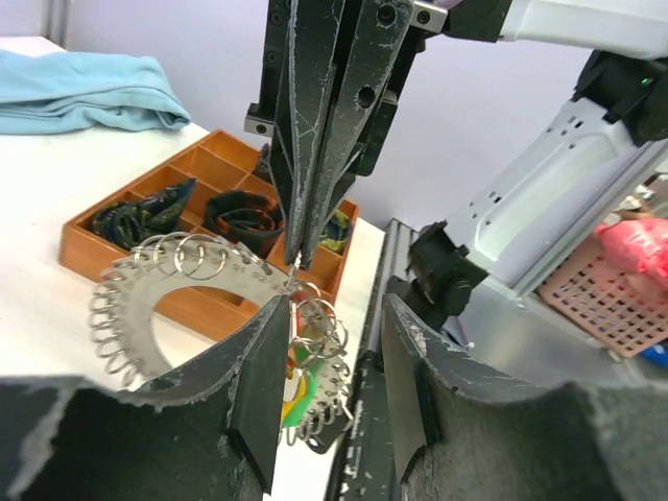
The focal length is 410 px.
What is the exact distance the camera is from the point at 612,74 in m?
0.383

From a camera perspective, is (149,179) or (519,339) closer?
(149,179)

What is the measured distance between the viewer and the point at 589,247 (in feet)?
2.520

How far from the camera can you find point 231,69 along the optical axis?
0.727 m

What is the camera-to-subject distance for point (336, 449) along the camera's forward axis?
1.218 ft

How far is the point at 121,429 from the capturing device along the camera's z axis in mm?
40

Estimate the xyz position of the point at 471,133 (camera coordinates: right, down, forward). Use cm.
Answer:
(22.9, -20.4, 71.0)

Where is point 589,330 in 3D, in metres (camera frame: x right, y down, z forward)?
(0.511, 0.166, 0.829)

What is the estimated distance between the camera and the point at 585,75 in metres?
0.405

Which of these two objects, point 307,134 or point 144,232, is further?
point 144,232

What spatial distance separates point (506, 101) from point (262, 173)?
16.64 inches

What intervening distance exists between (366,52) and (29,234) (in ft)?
1.269

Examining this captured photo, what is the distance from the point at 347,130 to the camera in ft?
0.586

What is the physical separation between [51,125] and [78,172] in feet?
0.284

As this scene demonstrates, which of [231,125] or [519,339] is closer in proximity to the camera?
[519,339]

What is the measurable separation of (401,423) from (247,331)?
4.5 centimetres

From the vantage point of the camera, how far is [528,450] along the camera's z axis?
0.041 metres
